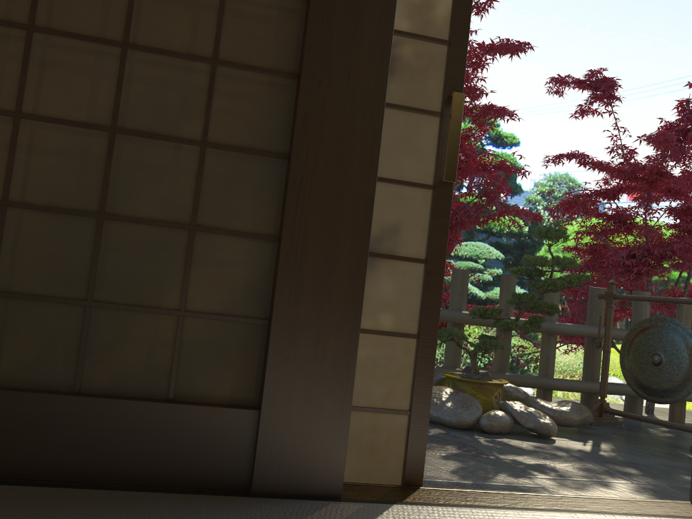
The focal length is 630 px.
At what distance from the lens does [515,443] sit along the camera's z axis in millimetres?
3488

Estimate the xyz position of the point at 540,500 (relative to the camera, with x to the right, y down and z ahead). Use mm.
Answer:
(631, 782, 2059)

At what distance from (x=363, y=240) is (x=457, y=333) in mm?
2521

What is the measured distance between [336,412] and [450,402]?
220 cm

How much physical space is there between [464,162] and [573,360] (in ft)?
13.0

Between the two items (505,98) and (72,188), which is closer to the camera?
(72,188)

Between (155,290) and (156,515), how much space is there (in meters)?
0.62

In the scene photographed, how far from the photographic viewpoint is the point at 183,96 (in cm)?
186

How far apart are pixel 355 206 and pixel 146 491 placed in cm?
97

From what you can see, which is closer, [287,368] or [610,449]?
[287,368]

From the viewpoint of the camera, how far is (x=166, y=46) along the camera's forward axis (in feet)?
6.08

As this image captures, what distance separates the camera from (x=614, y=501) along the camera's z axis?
2.15 metres

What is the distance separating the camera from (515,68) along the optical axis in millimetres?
8900

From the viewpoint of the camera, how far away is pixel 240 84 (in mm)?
1895

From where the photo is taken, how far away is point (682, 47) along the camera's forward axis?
875 centimetres

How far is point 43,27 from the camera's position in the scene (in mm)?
1778

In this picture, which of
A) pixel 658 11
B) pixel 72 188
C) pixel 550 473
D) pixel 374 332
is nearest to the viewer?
pixel 72 188

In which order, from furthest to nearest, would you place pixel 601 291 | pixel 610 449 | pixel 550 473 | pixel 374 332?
1. pixel 601 291
2. pixel 610 449
3. pixel 550 473
4. pixel 374 332

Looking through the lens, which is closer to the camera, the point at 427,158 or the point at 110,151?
the point at 110,151

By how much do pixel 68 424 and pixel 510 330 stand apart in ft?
10.2

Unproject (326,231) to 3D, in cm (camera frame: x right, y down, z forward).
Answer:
(-6, -8, 184)

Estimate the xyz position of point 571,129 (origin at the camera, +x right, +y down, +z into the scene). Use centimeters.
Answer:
(314, -181, 884)

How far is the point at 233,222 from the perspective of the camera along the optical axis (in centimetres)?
187
